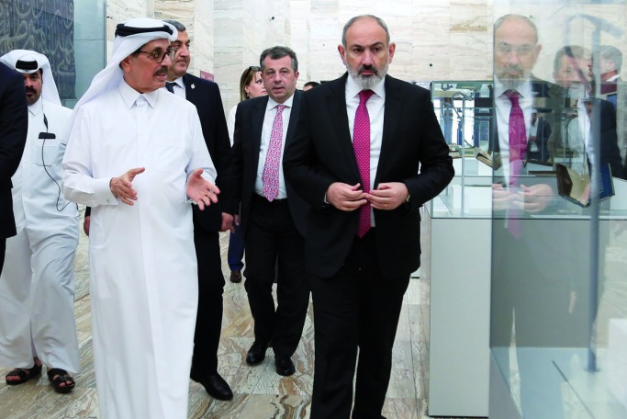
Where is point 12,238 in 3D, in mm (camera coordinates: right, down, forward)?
(-1678, 161, 4831)

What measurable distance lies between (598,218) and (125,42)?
2.45 metres

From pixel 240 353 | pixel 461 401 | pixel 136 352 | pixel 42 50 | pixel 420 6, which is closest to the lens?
pixel 136 352

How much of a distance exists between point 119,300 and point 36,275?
164cm

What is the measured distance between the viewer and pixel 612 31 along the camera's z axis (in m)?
1.43

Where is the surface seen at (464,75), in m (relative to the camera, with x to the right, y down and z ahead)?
(3.58, -3.20, 21.80)

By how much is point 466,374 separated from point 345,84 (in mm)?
1646

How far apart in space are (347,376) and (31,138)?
239 centimetres

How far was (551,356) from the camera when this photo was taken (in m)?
1.78

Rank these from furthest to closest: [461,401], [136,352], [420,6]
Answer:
[420,6] → [461,401] → [136,352]

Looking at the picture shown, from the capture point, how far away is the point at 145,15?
8.99 m

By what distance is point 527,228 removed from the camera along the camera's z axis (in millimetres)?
2103

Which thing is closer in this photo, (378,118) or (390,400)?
(378,118)

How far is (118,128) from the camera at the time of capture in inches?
140

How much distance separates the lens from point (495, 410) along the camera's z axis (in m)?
2.34

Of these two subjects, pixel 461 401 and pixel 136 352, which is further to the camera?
pixel 461 401

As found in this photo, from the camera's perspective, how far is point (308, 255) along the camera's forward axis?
11.5 ft

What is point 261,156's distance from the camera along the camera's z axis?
5.25 m

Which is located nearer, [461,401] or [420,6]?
[461,401]

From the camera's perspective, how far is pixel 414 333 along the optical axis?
21.2 ft

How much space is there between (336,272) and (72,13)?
4.87 m

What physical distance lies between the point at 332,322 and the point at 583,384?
198 cm

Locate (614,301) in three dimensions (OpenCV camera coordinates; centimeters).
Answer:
(44, 14, 137)
